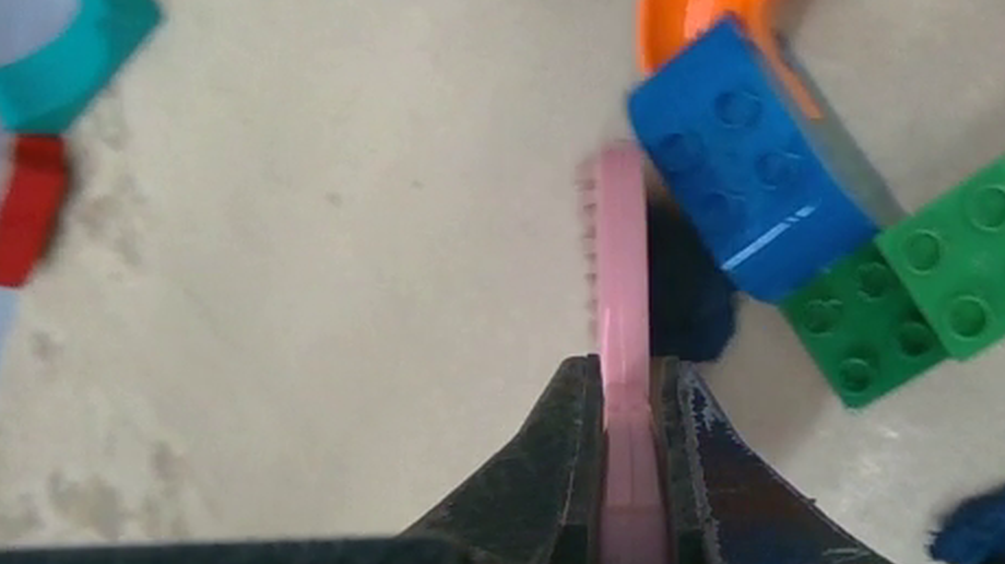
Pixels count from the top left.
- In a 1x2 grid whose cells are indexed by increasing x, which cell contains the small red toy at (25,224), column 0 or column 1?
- column 0
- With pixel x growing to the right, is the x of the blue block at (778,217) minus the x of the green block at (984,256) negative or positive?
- negative
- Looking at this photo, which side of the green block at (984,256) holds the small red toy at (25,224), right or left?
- left
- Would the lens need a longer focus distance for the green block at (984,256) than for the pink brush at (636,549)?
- yes
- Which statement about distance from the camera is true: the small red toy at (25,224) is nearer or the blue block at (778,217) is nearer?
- the blue block is nearer
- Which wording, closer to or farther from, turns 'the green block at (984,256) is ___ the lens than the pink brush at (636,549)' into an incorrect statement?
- closer to
